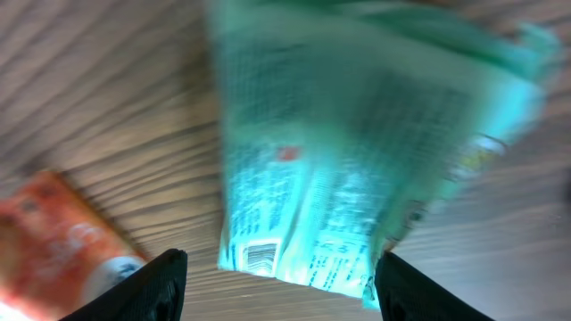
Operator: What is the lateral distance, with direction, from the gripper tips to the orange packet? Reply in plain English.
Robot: Relative to the jaws, the side-to-side position of the orange packet is 9 centimeters to the left.
